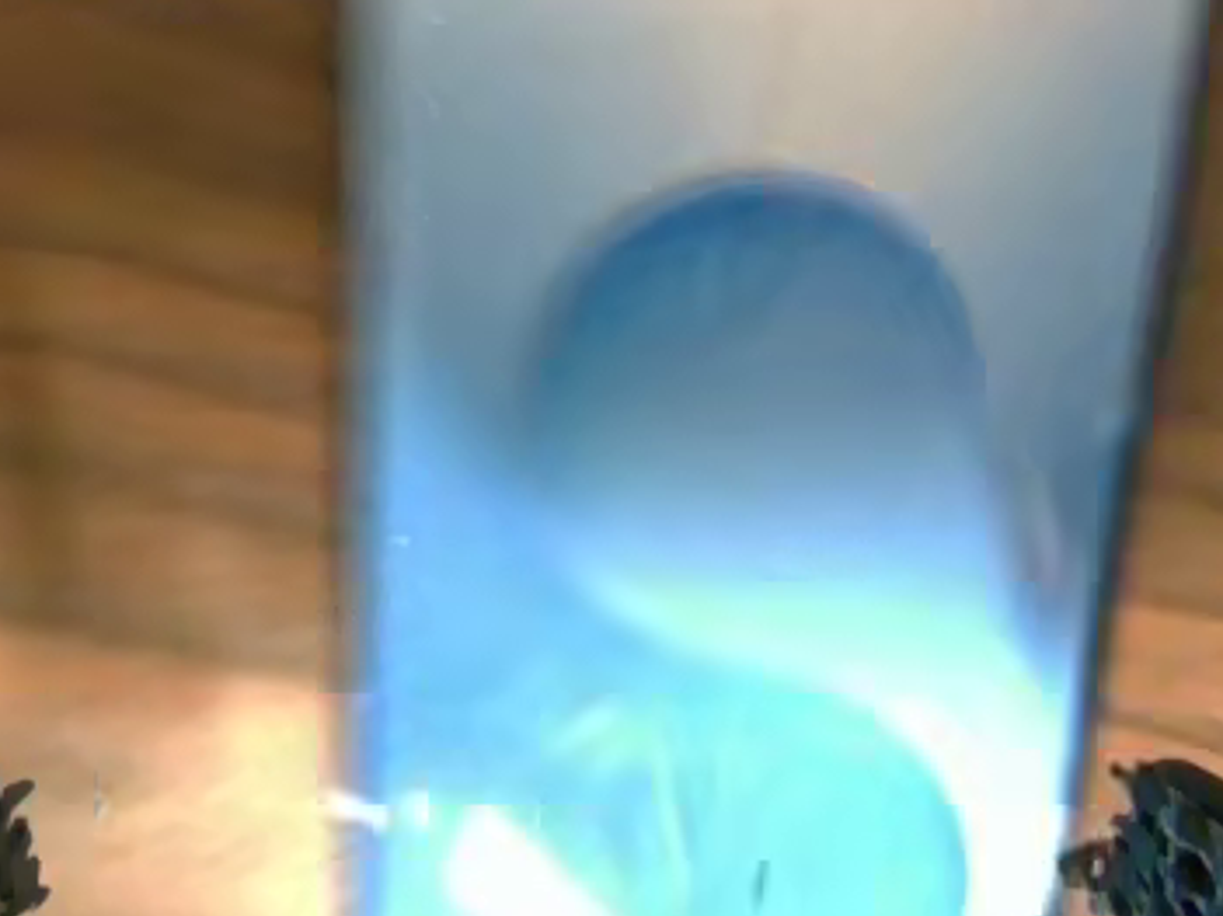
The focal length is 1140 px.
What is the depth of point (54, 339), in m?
0.111
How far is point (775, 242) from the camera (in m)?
0.111
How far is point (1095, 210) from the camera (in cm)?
11.2
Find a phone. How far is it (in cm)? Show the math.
Location: (775, 67)
Endpoints: (355, 436), (1139, 440)
Apparent size = √((1139 - 355)² + (440 - 436)²) = 784 px
Physical size ≈ 8.1 cm
Depth = focal length × physical size / apparent size = 1140 × 8.1 / 784 = 11.8 cm
